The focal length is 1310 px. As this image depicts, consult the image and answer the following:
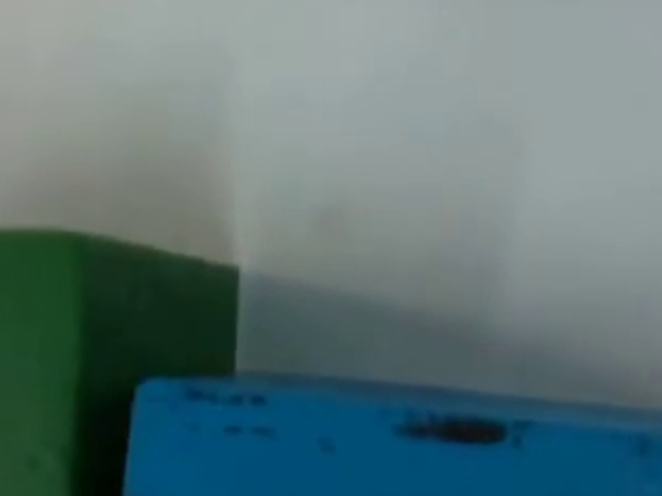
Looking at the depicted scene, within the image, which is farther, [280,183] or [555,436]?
[280,183]

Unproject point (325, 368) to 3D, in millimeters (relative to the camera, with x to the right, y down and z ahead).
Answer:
(-1, 15, 166)

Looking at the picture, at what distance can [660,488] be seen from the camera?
106 mm

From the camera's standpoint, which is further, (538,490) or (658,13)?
(658,13)

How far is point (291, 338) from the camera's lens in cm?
16.7

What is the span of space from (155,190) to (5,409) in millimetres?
59

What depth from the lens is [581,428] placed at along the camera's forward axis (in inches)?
4.22

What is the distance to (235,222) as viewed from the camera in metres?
0.17

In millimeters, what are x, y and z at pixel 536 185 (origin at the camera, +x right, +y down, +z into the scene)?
(25, -8, 164)

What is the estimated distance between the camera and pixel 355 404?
0.11 meters

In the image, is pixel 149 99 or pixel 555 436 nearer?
pixel 555 436

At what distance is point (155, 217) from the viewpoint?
17.4cm

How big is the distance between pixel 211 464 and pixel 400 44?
2.92 inches

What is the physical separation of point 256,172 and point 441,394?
4.8 centimetres

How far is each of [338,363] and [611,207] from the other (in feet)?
0.13

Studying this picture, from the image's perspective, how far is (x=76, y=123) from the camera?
0.584 ft

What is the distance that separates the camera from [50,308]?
0.396 feet

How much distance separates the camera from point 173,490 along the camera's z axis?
11.5cm

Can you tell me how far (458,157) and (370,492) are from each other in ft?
0.21

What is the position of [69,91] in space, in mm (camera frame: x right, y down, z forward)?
(-36, -21, 179)

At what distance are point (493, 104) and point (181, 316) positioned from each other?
0.05 m
